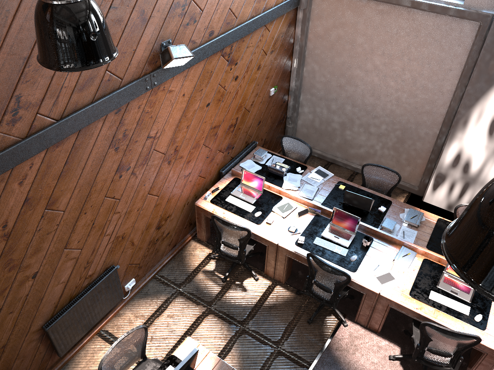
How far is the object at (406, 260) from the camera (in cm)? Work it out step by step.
Edge pixels: (410, 249), (397, 270)
Actual size: about 31.7 cm
Size in pixels = sqrt((410 - 397)^2 + (270 - 249)^2) = 25 px
Focal length: about 430 px
Depth = focal length * actual size / size in pixels = 430 * 31.7 / 25 = 545.2 cm
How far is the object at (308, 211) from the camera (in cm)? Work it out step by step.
Edge pixels: (298, 213), (320, 211)
Actual size: about 32.1 cm
Size in pixels = sqrt((320 - 298)^2 + (213 - 211)^2) = 22 px
Depth = focal length * actual size / size in pixels = 430 * 32.1 / 22 = 627.4 cm
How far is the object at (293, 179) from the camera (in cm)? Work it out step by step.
Edge pixels: (284, 178), (300, 181)
Actual size: about 25.0 cm
Size in pixels = sqrt((300 - 284)^2 + (181 - 178)^2) = 16 px
Depth = focal length * actual size / size in pixels = 430 * 25.0 / 16 = 671.9 cm
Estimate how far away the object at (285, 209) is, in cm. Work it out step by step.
Edge pixels: (277, 214), (291, 201)
Actual size: about 27.4 cm
Size in pixels = sqrt((291 - 277)^2 + (214 - 201)^2) = 19 px
Depth = focal length * actual size / size in pixels = 430 * 27.4 / 19 = 620.1 cm
